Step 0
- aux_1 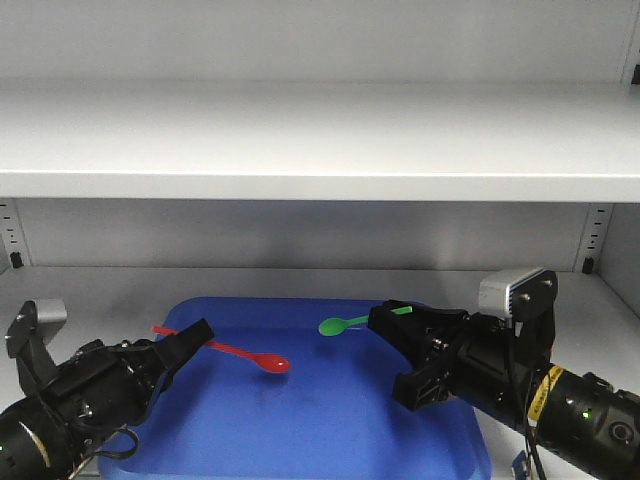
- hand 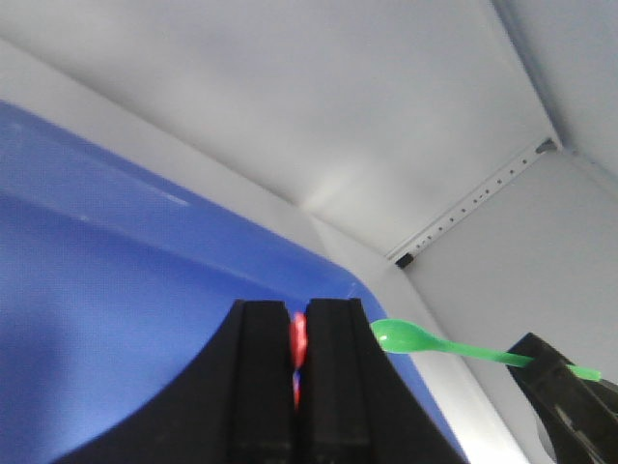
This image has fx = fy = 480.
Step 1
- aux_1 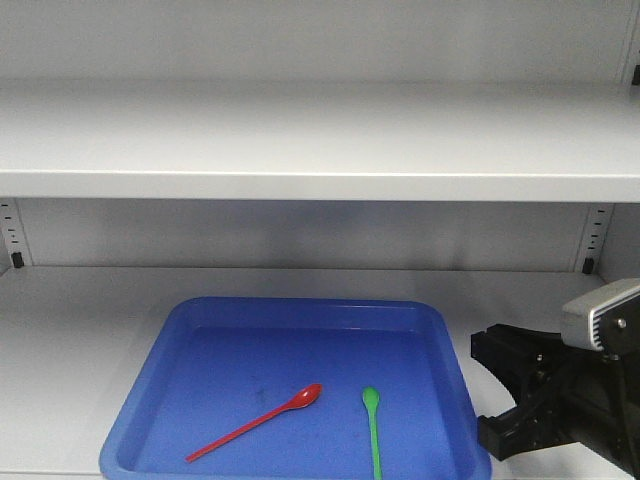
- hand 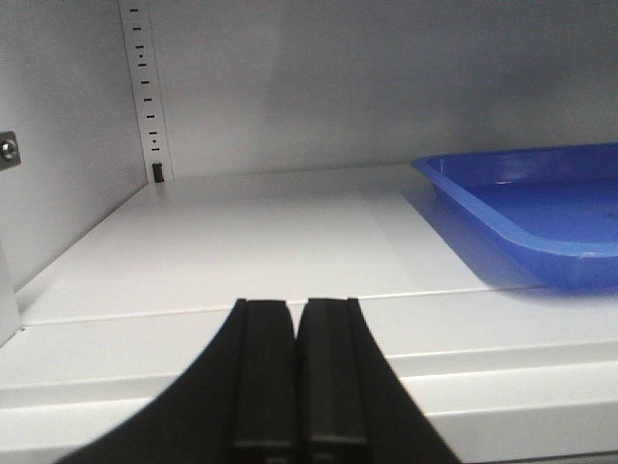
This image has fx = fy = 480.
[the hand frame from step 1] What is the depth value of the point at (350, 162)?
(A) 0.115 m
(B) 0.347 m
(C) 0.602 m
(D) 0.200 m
C

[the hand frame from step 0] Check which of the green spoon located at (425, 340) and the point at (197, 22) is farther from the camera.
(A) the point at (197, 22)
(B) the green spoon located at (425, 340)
A

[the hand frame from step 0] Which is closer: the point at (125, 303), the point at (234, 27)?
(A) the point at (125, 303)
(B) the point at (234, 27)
A

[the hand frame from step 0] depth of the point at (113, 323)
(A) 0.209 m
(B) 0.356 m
A

